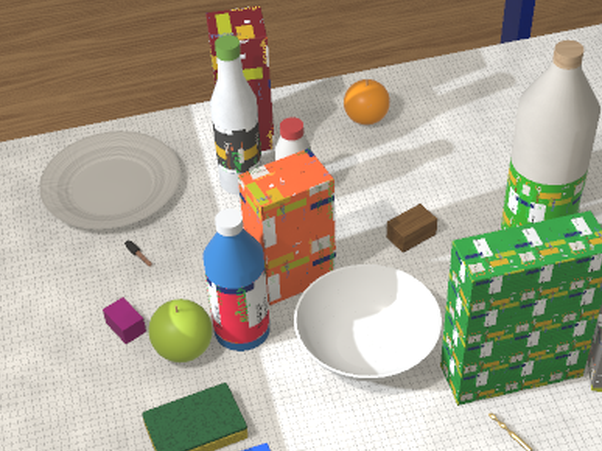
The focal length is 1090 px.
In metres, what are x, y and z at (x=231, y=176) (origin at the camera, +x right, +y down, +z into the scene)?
(-0.094, -0.066, 1.464)

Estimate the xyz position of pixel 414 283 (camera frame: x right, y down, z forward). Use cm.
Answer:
(13.4, 6.9, 130.3)

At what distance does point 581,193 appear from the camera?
50.77 inches

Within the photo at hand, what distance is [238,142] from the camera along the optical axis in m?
1.42

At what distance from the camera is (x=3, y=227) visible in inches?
57.45

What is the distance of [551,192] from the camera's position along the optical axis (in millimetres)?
1263

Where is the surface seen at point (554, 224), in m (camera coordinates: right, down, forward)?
(0.257, 0.000, 1.131)

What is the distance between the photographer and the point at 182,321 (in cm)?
124.7

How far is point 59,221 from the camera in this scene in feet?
4.80

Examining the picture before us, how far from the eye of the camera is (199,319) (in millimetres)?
1257

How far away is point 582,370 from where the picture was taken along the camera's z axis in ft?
4.09

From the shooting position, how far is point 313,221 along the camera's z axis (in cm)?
128.2
